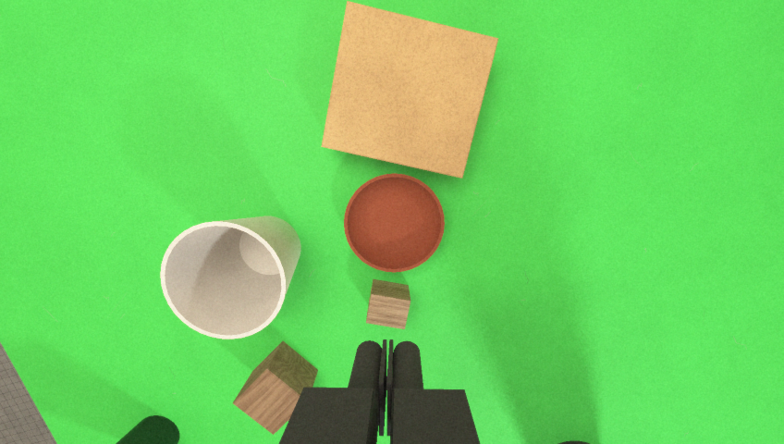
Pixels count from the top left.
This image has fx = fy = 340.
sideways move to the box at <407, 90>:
right 0.4 inches
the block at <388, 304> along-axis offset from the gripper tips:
6.2 inches
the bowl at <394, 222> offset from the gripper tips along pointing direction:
7.4 inches
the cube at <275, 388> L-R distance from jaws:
left 4.2 inches
